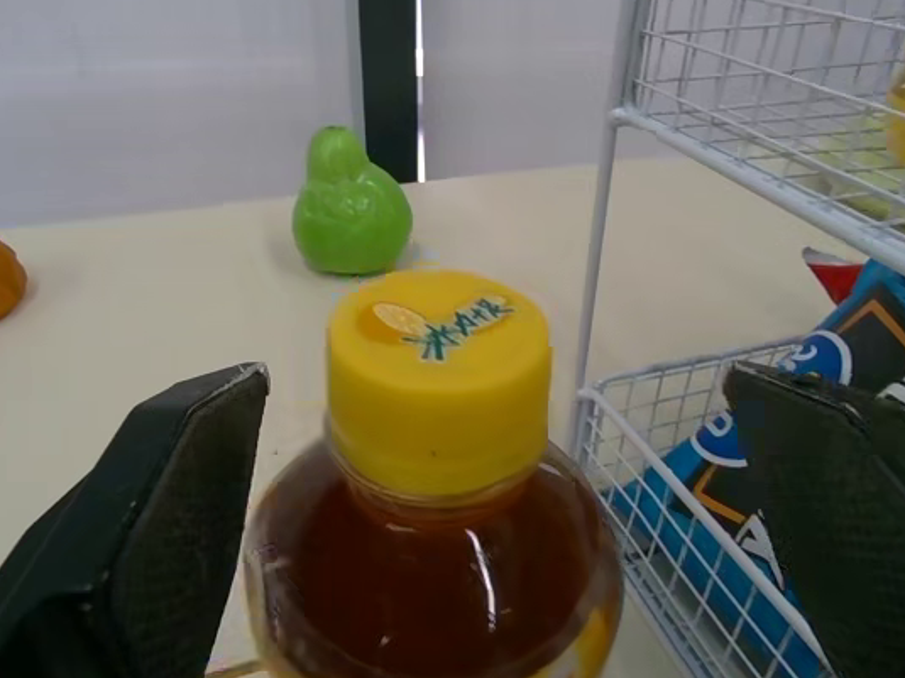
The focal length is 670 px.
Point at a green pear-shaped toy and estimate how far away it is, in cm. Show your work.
Position in the image: (351, 207)
Endpoints: (339, 274), (368, 158)
Size in pixels = sqrt((368 - 339)^2 + (274 - 158)^2) = 120 px
True size: about 7.4 cm
Depth = focal length * true size / size in pixels = 670 * 7.4 / 120 = 41.3 cm
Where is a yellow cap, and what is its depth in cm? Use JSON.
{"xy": [440, 396], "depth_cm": 6.9}
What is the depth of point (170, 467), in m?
0.067
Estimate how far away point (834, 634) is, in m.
0.076
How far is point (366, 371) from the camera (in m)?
0.072
